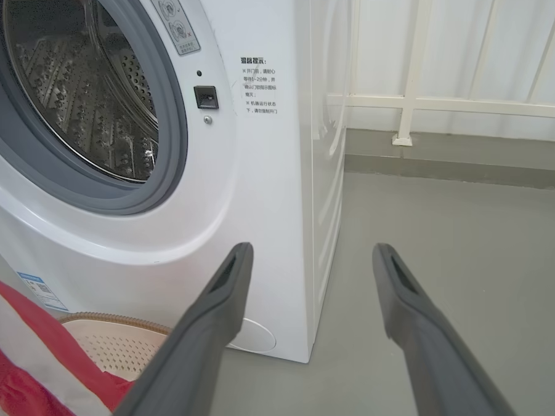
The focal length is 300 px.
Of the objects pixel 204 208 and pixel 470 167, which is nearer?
pixel 204 208

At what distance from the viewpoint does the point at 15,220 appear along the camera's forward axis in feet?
1.67

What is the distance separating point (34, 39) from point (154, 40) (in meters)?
0.43

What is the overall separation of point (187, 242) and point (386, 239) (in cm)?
59.9

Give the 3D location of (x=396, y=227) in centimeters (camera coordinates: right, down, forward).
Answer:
(35.8, 5.9, 88.7)

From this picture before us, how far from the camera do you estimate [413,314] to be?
7.4cm

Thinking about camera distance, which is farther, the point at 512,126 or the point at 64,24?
the point at 512,126

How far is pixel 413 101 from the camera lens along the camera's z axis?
1130 millimetres

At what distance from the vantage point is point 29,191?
1.615 feet

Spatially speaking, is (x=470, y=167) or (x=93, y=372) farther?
(x=470, y=167)

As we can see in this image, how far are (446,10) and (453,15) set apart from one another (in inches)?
1.08

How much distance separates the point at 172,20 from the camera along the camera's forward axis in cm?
28.8

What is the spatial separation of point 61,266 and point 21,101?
278 millimetres

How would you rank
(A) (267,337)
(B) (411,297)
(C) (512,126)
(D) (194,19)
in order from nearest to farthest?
(B) (411,297) < (D) (194,19) < (A) (267,337) < (C) (512,126)

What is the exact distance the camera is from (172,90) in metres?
0.33

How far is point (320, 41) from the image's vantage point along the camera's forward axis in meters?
0.32

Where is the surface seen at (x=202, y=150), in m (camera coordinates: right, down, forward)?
(-0.086, -0.065, 0.356)

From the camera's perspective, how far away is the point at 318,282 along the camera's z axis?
1.746 ft

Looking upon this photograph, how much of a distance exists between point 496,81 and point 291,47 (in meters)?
1.15

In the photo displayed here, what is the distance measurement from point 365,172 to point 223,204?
917 millimetres

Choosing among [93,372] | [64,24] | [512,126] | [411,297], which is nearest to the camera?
[411,297]

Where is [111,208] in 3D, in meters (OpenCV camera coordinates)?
(-0.244, 0.002, 0.459)

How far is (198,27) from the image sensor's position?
0.28 m
